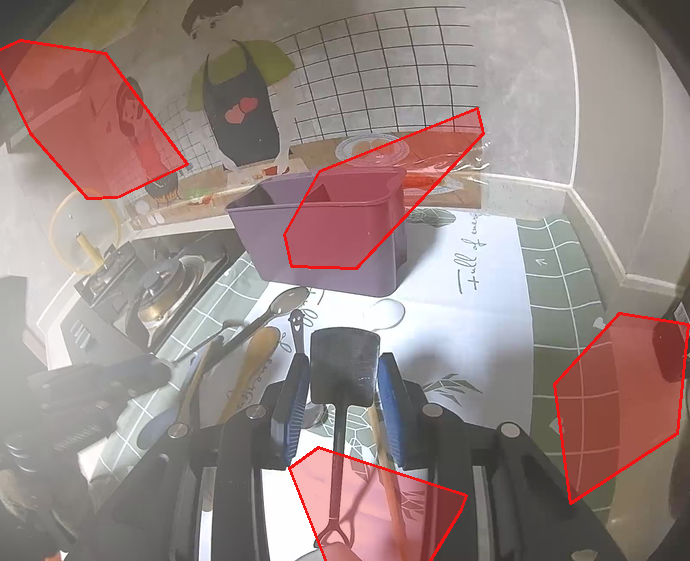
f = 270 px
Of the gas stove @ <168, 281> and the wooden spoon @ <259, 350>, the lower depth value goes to the wooden spoon.
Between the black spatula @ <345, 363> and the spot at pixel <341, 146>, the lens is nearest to the black spatula @ <345, 363>.
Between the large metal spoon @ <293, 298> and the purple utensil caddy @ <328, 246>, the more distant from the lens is the large metal spoon.
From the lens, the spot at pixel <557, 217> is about 271 millimeters away.
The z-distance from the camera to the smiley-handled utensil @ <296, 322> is 269 millimeters.
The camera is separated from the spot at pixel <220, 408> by 210 millimeters.
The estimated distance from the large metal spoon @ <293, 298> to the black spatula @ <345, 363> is 184 millimeters.
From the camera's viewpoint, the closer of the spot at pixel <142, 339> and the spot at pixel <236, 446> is the spot at pixel <236, 446>.
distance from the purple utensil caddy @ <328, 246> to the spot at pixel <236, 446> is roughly 202 millimeters
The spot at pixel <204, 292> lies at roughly 337 millimeters from the camera.
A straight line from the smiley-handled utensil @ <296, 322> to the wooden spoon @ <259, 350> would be 48 millimeters long.
